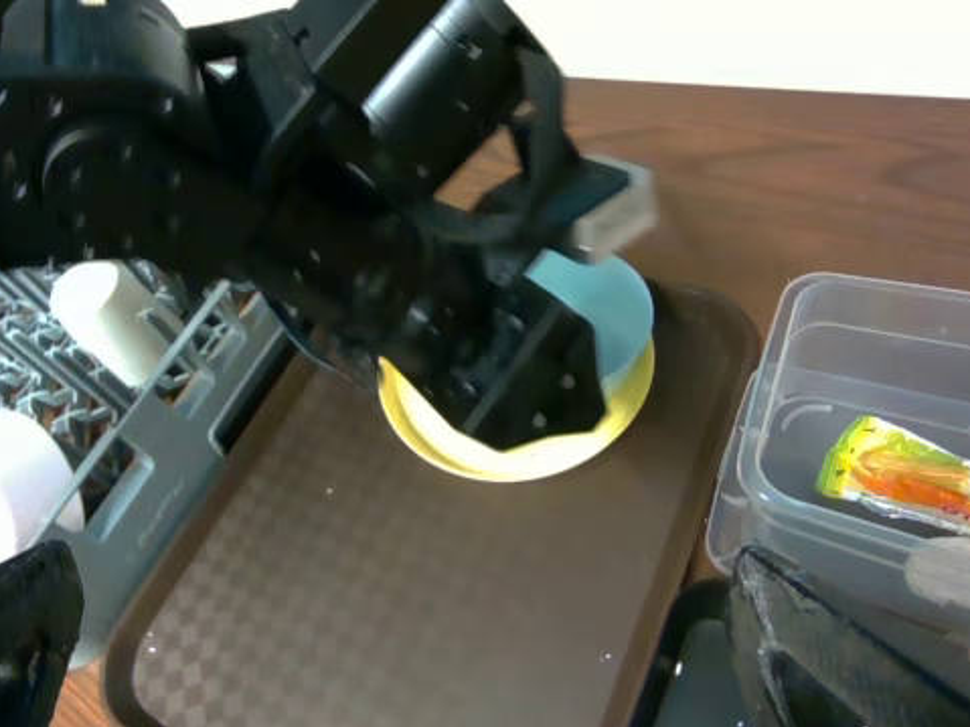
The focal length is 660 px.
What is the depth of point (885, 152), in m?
0.479
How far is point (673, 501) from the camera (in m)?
0.380
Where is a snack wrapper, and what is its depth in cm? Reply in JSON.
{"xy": [894, 472], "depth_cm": 33.4}
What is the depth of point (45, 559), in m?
0.088
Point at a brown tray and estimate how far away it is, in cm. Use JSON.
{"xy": [381, 594], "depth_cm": 39.6}
